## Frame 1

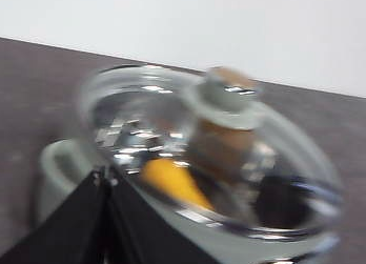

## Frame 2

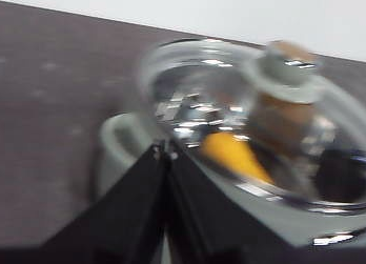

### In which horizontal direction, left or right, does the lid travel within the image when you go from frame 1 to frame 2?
right

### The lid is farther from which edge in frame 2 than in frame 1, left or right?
left

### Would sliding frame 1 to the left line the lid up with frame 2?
no

